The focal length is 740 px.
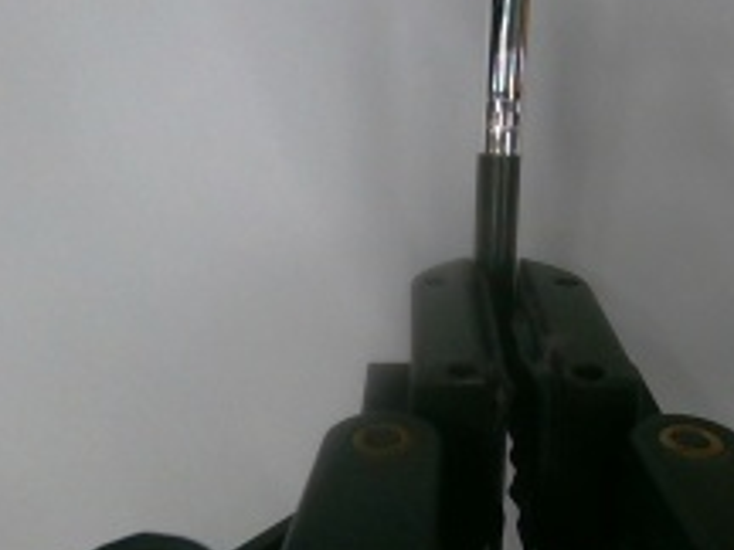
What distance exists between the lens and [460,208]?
5.14 inches

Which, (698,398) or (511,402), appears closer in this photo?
(511,402)

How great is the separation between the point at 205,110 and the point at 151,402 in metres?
0.052

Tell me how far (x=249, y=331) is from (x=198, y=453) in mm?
24

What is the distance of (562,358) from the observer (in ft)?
0.253

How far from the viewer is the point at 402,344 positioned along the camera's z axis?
0.431 feet

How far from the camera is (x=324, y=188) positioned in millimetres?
131

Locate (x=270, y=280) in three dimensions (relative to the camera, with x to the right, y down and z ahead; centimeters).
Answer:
(-1.7, 0.1, 13.2)

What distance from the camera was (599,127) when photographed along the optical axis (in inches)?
5.10

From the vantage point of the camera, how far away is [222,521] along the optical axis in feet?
0.437

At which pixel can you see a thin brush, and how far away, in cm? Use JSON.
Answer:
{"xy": [501, 171], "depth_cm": 9.4}

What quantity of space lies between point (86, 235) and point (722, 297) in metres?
0.114

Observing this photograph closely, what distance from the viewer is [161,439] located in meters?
0.133

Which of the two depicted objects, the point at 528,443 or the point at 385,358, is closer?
the point at 528,443

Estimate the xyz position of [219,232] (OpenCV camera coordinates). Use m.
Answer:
(-0.025, -0.007, 0.131)

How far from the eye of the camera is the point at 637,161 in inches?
5.10

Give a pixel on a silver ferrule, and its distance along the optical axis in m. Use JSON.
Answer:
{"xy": [511, 39], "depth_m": 0.094}

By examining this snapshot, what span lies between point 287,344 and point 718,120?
87 millimetres
